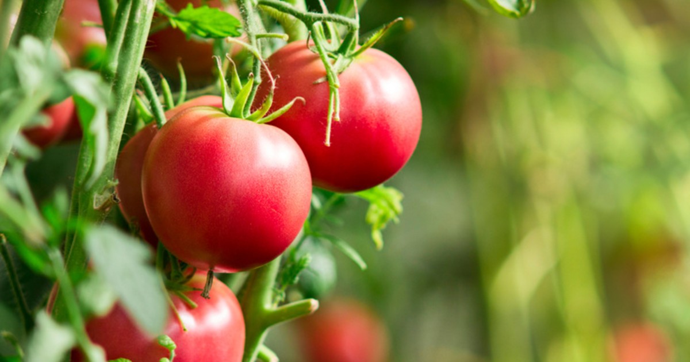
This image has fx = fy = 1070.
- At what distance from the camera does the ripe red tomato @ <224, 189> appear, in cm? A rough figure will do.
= 47
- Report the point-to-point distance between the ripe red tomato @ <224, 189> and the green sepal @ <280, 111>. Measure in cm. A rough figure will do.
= 5
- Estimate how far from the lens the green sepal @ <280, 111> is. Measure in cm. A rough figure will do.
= 50
